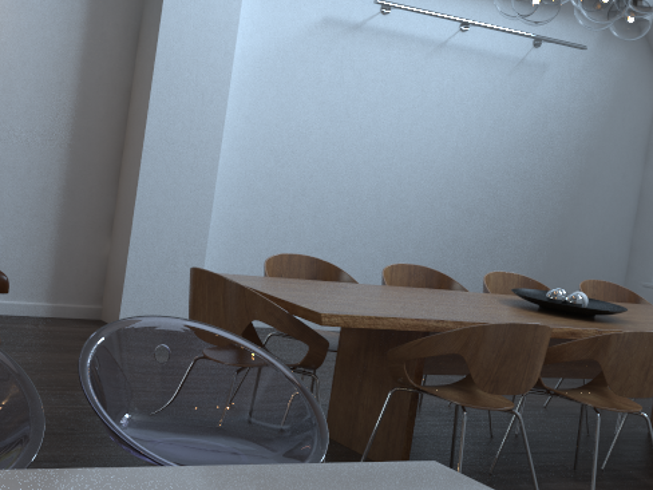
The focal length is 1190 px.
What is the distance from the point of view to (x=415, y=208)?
9680mm

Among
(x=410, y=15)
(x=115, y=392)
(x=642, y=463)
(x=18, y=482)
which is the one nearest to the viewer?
(x=18, y=482)

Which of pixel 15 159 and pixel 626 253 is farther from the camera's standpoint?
pixel 626 253

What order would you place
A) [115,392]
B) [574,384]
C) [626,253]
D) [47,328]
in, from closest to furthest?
[115,392] < [47,328] < [574,384] < [626,253]

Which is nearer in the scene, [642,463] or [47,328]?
[642,463]

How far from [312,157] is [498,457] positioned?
12.4ft

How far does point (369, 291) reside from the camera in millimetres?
5922

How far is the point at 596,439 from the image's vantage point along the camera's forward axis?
5.40m

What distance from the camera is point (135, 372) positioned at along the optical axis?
2490 millimetres

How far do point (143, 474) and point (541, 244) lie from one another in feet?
29.1

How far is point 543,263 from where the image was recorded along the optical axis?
417 inches

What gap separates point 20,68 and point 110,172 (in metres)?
0.96

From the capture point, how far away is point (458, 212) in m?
9.95

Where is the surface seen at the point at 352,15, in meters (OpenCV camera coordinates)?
(0.20, -1.75, 9.05)

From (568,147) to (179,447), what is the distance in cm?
856

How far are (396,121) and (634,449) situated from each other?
3542 millimetres

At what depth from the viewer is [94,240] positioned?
26.6 feet

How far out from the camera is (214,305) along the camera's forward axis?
16.5 feet

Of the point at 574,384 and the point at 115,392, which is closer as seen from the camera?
the point at 115,392

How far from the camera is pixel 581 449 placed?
662 cm

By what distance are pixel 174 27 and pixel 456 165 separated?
2978 mm

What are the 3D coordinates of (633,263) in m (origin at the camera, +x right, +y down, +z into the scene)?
(2.78, 0.16, 11.13)

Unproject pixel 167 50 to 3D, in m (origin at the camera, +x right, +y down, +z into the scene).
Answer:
(-1.06, -1.31, 7.88)
